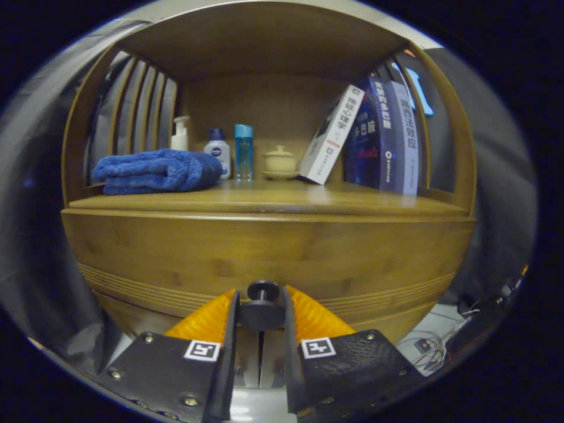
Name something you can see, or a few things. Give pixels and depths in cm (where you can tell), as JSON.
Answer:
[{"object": "countertop", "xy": [269, 202], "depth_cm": 14.7}, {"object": "white bottle", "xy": [218, 153]}, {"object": "blue bottle", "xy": [242, 151], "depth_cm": 38.5}, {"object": "dark round knob", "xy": [262, 294]}, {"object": "pump bottle", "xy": [180, 135], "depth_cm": 37.3}, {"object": "folded blue towel", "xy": [157, 171], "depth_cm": 18.9}]

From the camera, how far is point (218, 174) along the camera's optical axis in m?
0.297

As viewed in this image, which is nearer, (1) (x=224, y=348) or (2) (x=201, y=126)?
(1) (x=224, y=348)

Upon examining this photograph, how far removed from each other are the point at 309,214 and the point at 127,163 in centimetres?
23.7

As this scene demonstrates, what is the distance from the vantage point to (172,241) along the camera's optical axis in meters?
0.139

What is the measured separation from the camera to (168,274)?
0.144m

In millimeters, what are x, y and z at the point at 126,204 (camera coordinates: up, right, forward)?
(10, -150, 142)

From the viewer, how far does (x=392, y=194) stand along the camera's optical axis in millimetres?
249

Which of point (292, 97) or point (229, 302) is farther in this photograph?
point (292, 97)

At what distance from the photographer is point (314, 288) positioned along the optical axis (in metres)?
0.156

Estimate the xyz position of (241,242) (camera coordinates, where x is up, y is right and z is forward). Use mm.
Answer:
(-27, -31, 142)

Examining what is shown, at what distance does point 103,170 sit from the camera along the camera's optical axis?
174 mm

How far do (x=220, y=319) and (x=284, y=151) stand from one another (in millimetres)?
363

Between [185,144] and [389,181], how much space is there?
44.0cm

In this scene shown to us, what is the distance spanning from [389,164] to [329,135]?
0.119m

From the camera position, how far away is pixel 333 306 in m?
0.164

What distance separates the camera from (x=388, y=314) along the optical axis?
0.177 meters

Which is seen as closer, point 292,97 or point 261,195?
point 261,195
